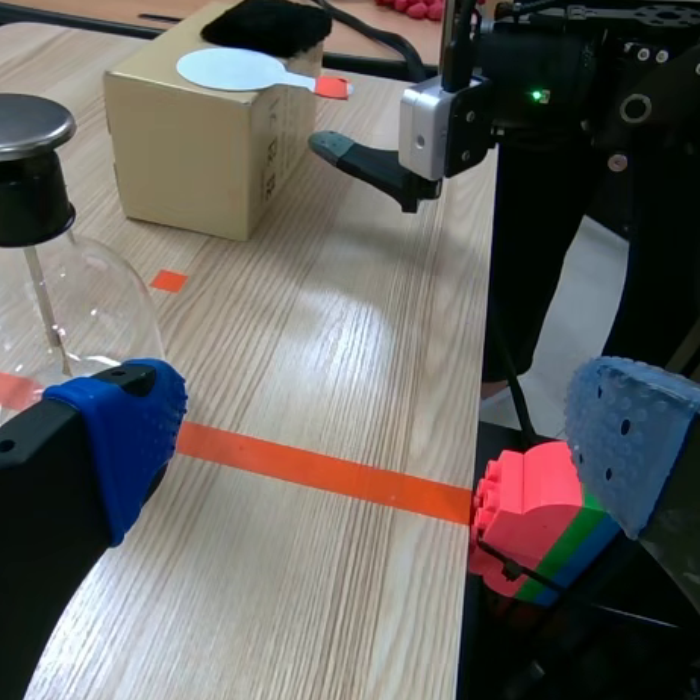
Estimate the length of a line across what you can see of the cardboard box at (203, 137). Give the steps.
Physical size ≈ 12.8 cm
Edge pixels: (127, 59), (267, 204)
Size in the image = √((267 − 127)² + (204 − 59)²) = 202 px
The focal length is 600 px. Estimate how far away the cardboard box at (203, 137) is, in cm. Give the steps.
Depth = focal length × physical size ÷ size in the image = 600 × 12.8 ÷ 202 = 38.0 cm
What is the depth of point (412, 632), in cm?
24.3
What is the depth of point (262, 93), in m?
0.371
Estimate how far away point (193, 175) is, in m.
0.396
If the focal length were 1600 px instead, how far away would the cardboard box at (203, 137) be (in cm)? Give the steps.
Depth = focal length × physical size ÷ size in the image = 1600 × 12.8 ÷ 202 = 101.4 cm
